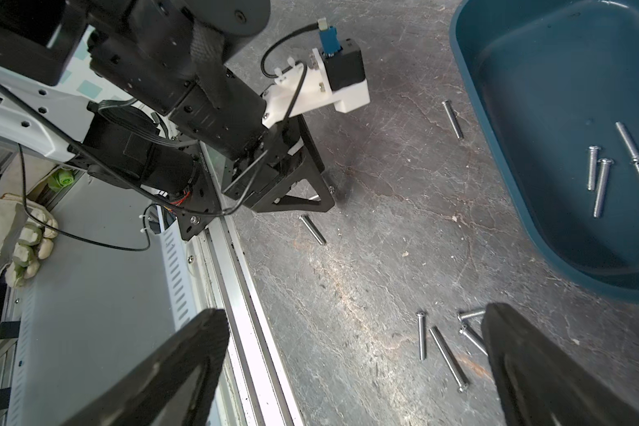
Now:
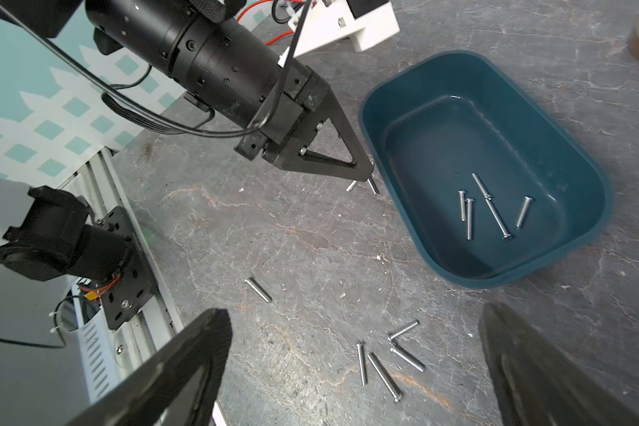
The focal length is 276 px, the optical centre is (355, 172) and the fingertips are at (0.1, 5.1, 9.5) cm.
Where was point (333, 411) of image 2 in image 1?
[384, 375]
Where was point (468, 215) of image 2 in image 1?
[600, 183]
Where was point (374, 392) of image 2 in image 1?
[433, 370]
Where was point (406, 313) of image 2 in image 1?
[484, 292]
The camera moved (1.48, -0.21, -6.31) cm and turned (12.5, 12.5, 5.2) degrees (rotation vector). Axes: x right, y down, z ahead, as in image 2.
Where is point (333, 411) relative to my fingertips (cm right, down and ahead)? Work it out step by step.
In image 1: (384, 375)
Lens distortion: small
Without the rotation = (384, 375) rotated by (-12.5, -12.5, -5.2) degrees = (348, 484)
Shift in y = 484 - 411 = 73 px
Pixels from centre = 484 - 172 = 312 px
Depth = (focal length * move down - pixels from centre * move ahead) / shift = (276 * (-0.21) - 312 * (-6.31)) / 73 = (-57.96 - (-1968.72)) / 73 = 1910.76 / 73 = 26.2 cm
Right of the camera: about -2.1 cm
Down from the camera: about 21.3 cm
Offset = (right, down, depth) - fingertips = (-2.1, 21.3, 26.2) - (0.1, 5.1, 9.5) = (-2.2, 16.2, 16.7) cm
Between the fingers? no
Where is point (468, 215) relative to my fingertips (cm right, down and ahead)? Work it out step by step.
In image 1: (600, 183)
Lens distortion: small
Without the rotation = (600, 183) rotated by (-12.5, -12.5, -5.2) degrees = (515, 221)
Shift in x = 515 - 468 = 47 px
Pixels from centre = 515 - 355 = 160 px
Depth = (focal length * move right - pixels from centre * move ahead) / shift = (276 * 1.48 - 160 * (-6.31)) / 47 = (408.48 - (-1009.6)) / 47 = 1418.08 / 47 = 30.2 cm
Right of the camera: about 12.4 cm
Down from the camera: about 4.4 cm
Offset = (right, down, depth) - fingertips = (12.4, 4.4, 30.2) - (0.1, 5.1, 9.5) = (12.3, -0.7, 20.7) cm
Between the fingers? no
